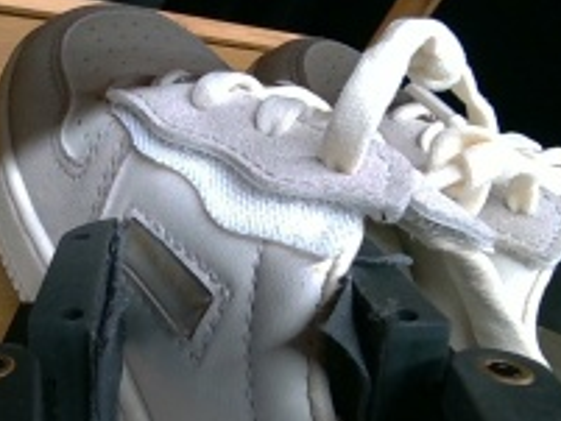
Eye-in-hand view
Is the spot at pixel (x=135, y=196) less than 20 centimetres out from the lens?
Yes
24 centimetres — is the spot at pixel (x=110, y=199) closer than that to the camera?
Yes
Estimate depth: the spot at pixel (x=166, y=216). Answer in cm. Round it. Leave out the unit.
10
I want to know how far the spot at pixel (x=93, y=29) is from the camera. Answer in cm. Round it. Leave out the unit.
15
